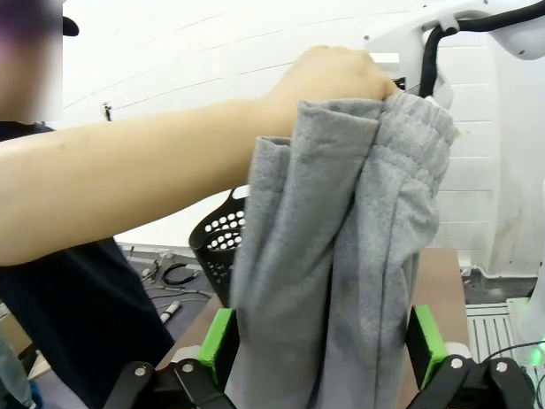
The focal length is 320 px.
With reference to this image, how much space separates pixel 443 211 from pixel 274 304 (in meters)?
1.895

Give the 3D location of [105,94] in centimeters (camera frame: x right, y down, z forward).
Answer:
(-134.3, -89.6, 224.0)

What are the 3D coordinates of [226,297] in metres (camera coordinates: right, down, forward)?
(-0.093, 0.191, 0.631)

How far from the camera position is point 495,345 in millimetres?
578

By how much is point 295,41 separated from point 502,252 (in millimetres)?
1808

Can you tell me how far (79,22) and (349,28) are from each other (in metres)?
2.206

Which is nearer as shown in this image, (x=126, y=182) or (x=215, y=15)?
(x=126, y=182)

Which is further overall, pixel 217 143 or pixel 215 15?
pixel 215 15

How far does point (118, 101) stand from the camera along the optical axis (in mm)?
2225

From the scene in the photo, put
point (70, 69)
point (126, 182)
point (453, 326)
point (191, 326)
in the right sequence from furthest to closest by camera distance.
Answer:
1. point (70, 69)
2. point (191, 326)
3. point (453, 326)
4. point (126, 182)

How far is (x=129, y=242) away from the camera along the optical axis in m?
1.195

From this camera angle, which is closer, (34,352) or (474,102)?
(474,102)

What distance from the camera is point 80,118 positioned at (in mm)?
2437

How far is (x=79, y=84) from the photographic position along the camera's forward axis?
229.7cm

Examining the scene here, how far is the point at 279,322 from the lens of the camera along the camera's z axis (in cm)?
13.9

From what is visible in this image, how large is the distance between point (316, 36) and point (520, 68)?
1.161 metres

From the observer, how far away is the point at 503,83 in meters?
1.308

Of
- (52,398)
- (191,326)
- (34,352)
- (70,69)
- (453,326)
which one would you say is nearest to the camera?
(453,326)

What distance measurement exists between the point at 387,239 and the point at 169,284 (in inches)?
99.42

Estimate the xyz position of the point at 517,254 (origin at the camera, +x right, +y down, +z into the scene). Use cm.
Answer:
(157.6, 31.3, 161.5)

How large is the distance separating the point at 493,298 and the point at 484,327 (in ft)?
4.236

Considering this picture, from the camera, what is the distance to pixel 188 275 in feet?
7.887

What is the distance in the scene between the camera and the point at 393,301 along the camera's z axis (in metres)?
0.123
